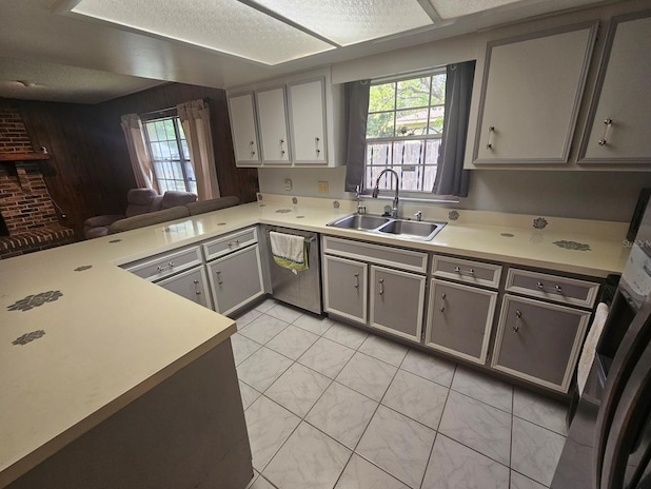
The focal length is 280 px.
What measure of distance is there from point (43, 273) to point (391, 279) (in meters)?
2.06

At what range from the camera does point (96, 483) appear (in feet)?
2.45

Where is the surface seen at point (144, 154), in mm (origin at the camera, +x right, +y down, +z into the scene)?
(-3025, -1508, 4627)

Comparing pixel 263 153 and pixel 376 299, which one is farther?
pixel 263 153

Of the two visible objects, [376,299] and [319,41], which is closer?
[319,41]

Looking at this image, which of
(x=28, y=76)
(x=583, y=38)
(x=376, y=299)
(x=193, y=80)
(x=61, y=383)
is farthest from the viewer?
(x=28, y=76)

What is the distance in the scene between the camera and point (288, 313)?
2604 mm

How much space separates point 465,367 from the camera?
6.27ft

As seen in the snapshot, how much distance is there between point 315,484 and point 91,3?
2.34 meters

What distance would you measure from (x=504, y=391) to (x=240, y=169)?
3272 mm

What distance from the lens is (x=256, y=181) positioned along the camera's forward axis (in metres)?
3.27

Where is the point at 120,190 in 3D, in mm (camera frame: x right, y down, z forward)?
(-3850, -1020, 5196)

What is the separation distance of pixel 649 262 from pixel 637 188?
1.30 meters

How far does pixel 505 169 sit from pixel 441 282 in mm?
821

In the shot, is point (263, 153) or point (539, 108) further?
point (263, 153)

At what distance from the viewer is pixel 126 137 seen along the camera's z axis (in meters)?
4.57

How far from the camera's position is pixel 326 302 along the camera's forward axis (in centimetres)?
239

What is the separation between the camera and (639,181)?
60.7 inches

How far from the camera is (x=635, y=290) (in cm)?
77

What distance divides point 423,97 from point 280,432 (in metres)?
2.46

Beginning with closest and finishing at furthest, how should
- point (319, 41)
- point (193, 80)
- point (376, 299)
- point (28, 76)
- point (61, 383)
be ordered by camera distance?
1. point (61, 383)
2. point (319, 41)
3. point (376, 299)
4. point (193, 80)
5. point (28, 76)

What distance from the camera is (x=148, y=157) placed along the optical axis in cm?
465

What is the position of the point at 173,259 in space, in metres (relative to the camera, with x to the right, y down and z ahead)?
(-1.07, 0.11, 1.95)
